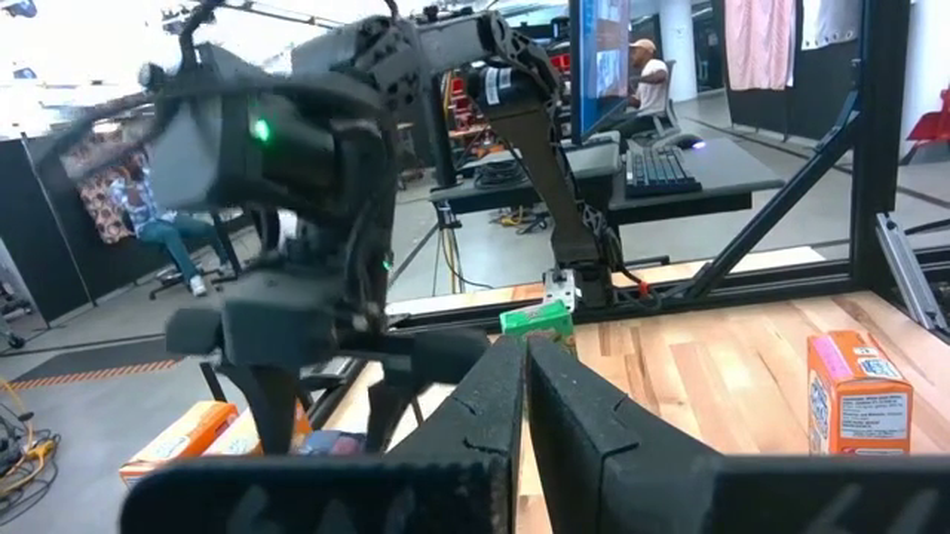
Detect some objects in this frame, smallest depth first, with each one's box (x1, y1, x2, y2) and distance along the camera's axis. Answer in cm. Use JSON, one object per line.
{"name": "orange box", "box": [808, 331, 913, 455], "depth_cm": 32.0}
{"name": "orange box", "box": [119, 400, 238, 487], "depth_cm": 36.5}
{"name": "computer monitor", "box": [570, 0, 629, 144], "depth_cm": 105.0}
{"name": "black keyboard", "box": [625, 147, 702, 199], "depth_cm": 117.5}
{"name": "pink cloth", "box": [724, 0, 796, 90], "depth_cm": 472.6}

